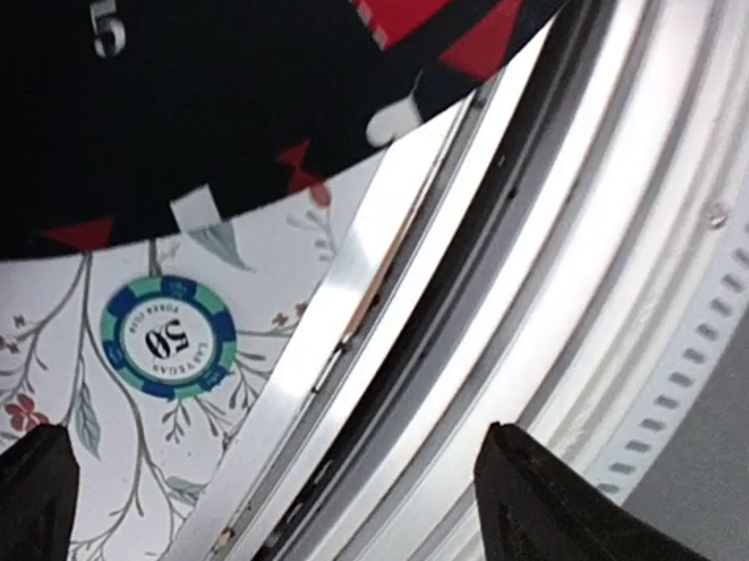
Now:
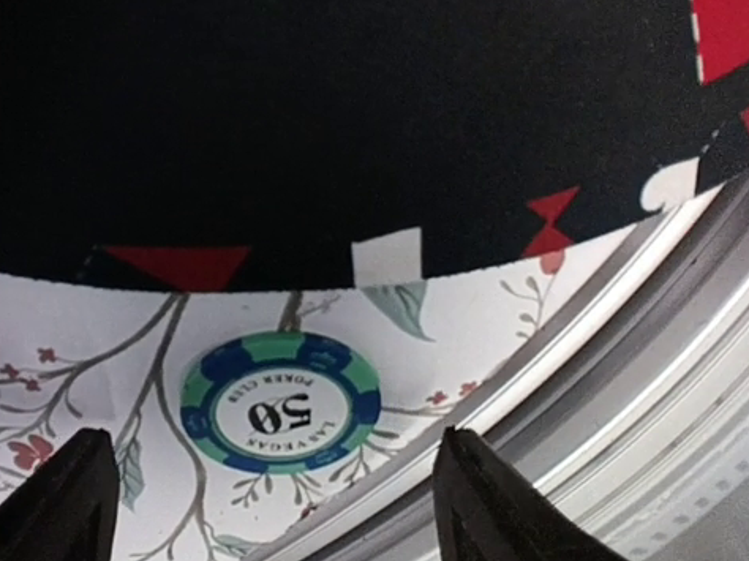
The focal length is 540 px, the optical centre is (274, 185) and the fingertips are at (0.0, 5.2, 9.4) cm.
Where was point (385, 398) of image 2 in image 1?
[238, 323]
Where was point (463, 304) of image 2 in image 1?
[265, 239]
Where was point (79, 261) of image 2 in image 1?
[26, 242]
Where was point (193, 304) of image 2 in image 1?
[95, 263]
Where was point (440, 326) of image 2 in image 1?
[255, 258]
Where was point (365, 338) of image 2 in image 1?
[205, 274]
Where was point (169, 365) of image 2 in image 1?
[91, 313]
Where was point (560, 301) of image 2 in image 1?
[343, 228]
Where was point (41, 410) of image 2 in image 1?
[22, 369]
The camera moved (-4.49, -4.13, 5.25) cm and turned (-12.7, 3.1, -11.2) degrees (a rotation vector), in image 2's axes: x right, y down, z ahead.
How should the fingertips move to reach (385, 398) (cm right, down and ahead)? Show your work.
In image 1: (238, 323)
Lens distortion: large, but it has little effect on this depth
With the camera's turn undone = (238, 323) rotated by (12.7, -3.1, 11.2) degrees = (196, 189)
Shift in y = 189 - 398 = -209 px
Pixels from centre = 189 - 185 = 4 px
Depth = (focal length · move down - pixels from centre · move ahead) / shift = (540 · (-4.13) - 4 · 5.25) / (-209) = (-2230.2 - 21) / (-209) = -2251.2 / (-209) = 10.8 cm
Right of the camera ≈ 2.4 cm
Down from the camera ≈ 4.6 cm
From the fingertips = (right, down, depth) - fingertips = (2.4, 4.6, 10.8) - (0.0, 5.2, 9.4) = (2.4, -0.6, 1.4) cm
Would closing now pinch that exact spot? no
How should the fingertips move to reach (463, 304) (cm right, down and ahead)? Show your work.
In image 1: (265, 239)
Lens distortion: small
With the camera's turn undone = (265, 239) rotated by (12.7, -3.1, 11.2) degrees = (237, 114)
Shift in x = 237 - 463 = -226 px
Pixels from centre = 237 - 274 = -37 px
Depth = (focal length · move right - pixels from centre · move ahead) / shift = (540 · (-4.49) - (-37) · 5.25) / (-226) = (-2424.6 - (-194.25)) / (-226) = -2230.35 / (-226) = 9.9 cm
Right of the camera ≈ 3.7 cm
Down from the camera ≈ 2.3 cm
From the fingertips = (right, down, depth) - fingertips = (3.7, 2.3, 9.9) - (0.0, 5.2, 9.4) = (3.7, -2.9, 0.5) cm
Would closing now pinch that exact spot? no
